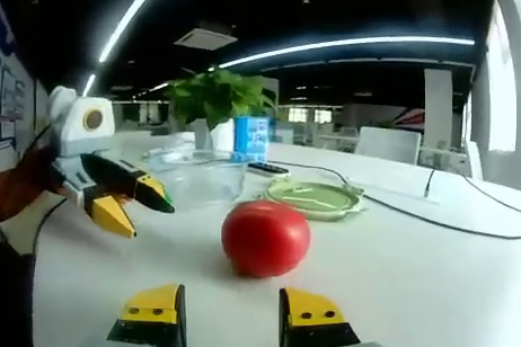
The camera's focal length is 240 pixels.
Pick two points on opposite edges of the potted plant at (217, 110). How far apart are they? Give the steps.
True size ≈ 29.7 cm
Opposite edges: (181, 123), (264, 95)
Size in the image = √((264 - 181)² + (123 - 95)²) = 88 px
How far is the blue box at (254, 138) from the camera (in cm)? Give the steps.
True size ≈ 9.6 cm
Opposite edges: (235, 138), (269, 139)
Size in the image = √((269 - 235)² + (139 - 138)²) = 34 px
Depth = focal length × true size / size in the image = 240 × 9.6 / 34 = 67.8 cm
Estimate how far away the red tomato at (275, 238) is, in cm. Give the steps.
True size ≈ 6.4 cm
Opposite edges: (222, 238), (309, 238)
Size in the image = 309 - 222 = 87 px
Depth = focal length × true size / size in the image = 240 × 6.4 / 87 = 17.7 cm
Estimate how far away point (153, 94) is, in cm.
539.2
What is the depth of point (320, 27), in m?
3.300
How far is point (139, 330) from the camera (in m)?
0.062
